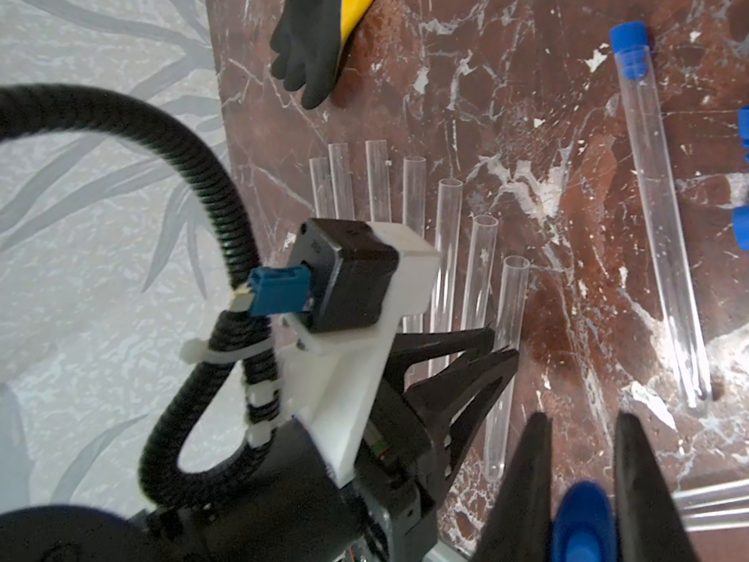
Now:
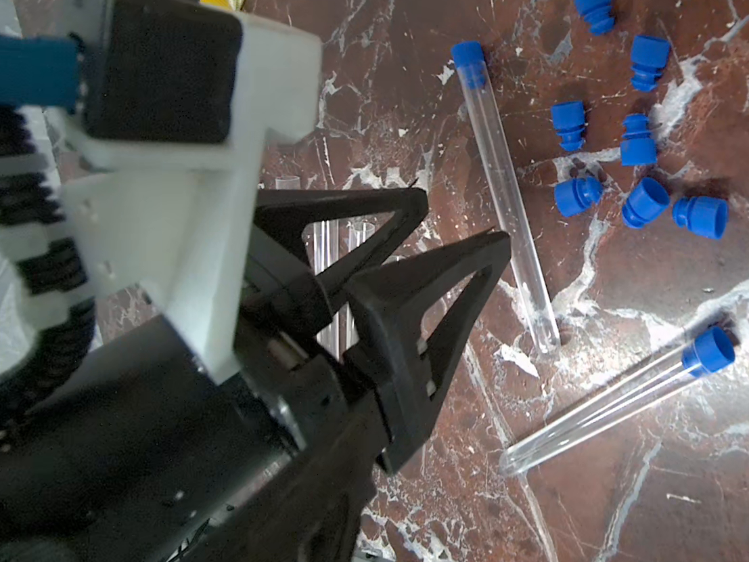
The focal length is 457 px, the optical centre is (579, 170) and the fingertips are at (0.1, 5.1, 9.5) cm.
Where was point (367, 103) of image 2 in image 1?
[502, 87]
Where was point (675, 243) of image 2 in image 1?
out of view
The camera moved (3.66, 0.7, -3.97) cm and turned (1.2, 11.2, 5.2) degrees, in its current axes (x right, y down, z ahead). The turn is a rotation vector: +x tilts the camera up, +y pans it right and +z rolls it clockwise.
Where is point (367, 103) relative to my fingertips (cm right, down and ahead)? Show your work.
Match in image 1: (502, 87)
Lens distortion: small
Without the rotation = (502, 87) rotated by (-1.2, -11.2, -5.2) degrees = (399, 104)
Disparity in x = 399 − 367 = 32 px
Pixels from centre = 399 − 579 = -180 px
Depth = (focal length × move right − pixels from centre × move ahead) ÷ disparity = (457 × 3.66 − (-180) × (-3.97)) ÷ 32 = (1672.62 − 714.6) ÷ 32 = 958.02 ÷ 32 = 29.9 cm
Right of the camera ≈ -13.8 cm
Down from the camera ≈ -4.1 cm
From the fingertips = (right, down, depth) − fingertips = (-13.8, -4.1, 29.9) − (0.1, 5.1, 9.5) = (-13.9, -9.2, 20.4) cm
Would the fingertips close on that exact spot? no
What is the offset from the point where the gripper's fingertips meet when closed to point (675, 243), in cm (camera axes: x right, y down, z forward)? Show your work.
Match in image 1: out of view, so can't triangulate
Estimated depth ≈ 20.9 cm
Right of the camera ≈ 4.4 cm
Down from the camera ≈ 3.1 cm
From the fingertips = (right, down, depth) − fingertips = (4.4, 3.1, 20.9) − (0.1, 5.1, 9.5) = (4.3, -2.0, 11.4) cm
Would the fingertips close on that exact spot? no
